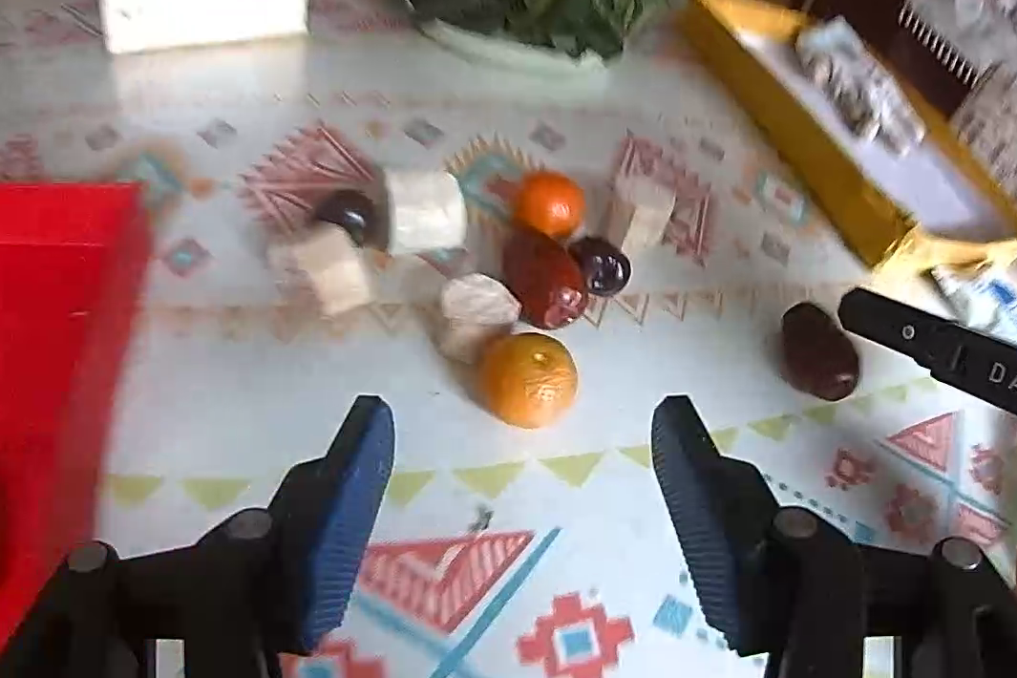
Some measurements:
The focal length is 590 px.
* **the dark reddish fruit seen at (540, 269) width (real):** 0.03 m
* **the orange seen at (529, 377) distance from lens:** 0.19 m
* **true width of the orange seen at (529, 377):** 0.03 m
